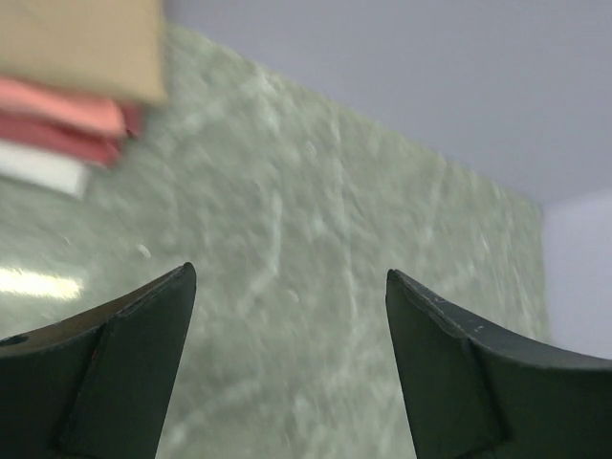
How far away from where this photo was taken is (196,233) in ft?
1.325

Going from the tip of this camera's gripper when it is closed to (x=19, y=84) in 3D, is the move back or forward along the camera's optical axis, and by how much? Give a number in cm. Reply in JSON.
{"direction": "forward", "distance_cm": 11.9}

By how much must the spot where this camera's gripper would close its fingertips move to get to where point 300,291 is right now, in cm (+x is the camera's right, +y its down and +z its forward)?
(0.1, 5.5, 31.0)

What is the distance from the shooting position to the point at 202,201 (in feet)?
1.359

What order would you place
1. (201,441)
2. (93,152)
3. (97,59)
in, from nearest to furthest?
(97,59), (93,152), (201,441)

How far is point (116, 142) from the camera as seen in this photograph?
1.118ft

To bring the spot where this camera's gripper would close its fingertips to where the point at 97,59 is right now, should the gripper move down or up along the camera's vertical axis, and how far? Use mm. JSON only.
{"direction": "up", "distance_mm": 158}

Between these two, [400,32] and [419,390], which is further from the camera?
[400,32]

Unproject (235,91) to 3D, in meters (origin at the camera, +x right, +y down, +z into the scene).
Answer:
(-0.086, -0.175, 0.465)

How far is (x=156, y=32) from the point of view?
0.331 m

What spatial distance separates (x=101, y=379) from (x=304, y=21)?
44.2 centimetres

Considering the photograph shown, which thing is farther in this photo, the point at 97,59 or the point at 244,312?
the point at 244,312

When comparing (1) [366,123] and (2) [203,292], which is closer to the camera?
(2) [203,292]

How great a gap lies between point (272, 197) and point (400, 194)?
0.231m

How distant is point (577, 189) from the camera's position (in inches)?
29.29

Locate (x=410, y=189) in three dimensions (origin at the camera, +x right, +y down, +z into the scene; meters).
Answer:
(0.172, -0.068, 0.606)

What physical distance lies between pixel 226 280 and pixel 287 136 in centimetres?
20.8

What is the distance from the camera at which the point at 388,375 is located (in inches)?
20.02

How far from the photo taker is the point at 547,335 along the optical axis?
0.748 m

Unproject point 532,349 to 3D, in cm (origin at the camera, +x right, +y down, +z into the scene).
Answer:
(4.7, 2.4, 7.6)

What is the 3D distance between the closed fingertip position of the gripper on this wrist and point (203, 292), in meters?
0.270

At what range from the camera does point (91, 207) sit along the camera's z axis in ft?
1.161

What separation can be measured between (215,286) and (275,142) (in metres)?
0.201

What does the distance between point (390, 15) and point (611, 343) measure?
2.327 ft

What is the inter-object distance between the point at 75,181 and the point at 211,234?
5.50 inches

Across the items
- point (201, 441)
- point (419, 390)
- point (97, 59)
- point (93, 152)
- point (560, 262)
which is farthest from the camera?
point (560, 262)

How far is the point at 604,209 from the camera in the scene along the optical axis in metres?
0.748
